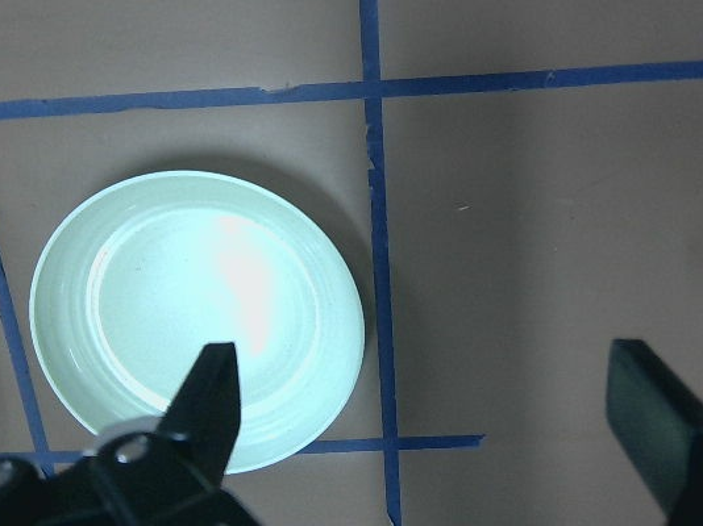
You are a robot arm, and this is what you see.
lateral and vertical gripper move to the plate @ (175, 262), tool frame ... left by 138 mm, down by 37 mm
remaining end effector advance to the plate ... 206 mm
